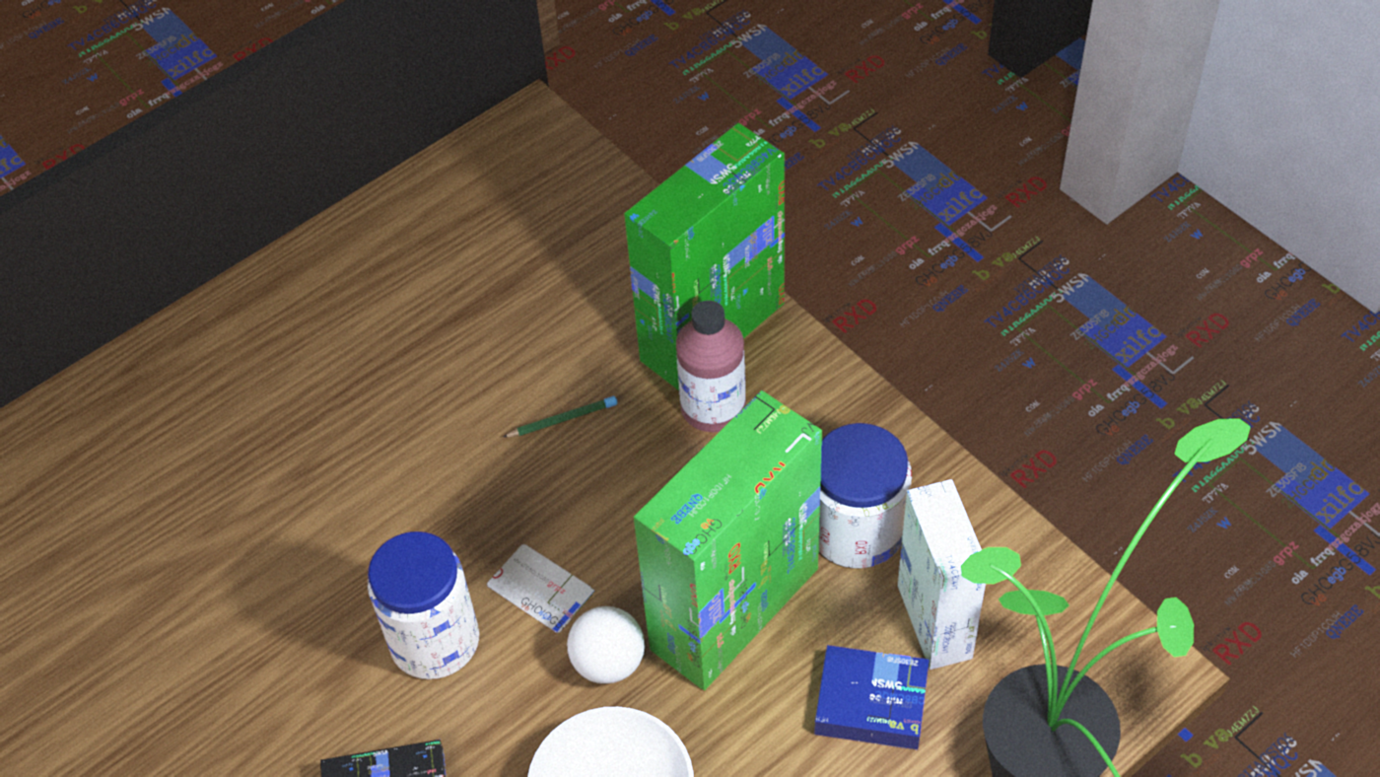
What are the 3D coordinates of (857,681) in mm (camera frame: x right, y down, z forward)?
(143, 252, 1611)

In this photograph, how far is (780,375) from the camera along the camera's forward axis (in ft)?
6.031

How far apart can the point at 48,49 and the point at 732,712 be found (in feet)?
7.411

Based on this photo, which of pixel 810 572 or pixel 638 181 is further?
pixel 638 181

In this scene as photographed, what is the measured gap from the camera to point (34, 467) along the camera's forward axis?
71.29 inches

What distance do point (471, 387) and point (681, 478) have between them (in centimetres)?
40.7

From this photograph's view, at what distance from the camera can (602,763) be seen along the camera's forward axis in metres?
1.601

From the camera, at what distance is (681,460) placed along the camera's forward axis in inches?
70.25

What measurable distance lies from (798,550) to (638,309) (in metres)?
0.297

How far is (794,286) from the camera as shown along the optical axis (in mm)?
2957

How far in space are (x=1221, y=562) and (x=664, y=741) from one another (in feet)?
4.273

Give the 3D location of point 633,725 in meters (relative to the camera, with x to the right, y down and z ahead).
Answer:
(-0.048, 0.286, 1.596)

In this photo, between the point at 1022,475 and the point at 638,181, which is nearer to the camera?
the point at 638,181

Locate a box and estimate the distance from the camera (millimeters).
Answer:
(937, 574), 1527 millimeters

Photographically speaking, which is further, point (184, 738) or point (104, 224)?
point (104, 224)

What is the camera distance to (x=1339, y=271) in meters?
2.885

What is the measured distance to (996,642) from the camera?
5.440ft

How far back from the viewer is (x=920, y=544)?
61.62 inches

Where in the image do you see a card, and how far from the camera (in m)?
(540, 588), 1.709 m
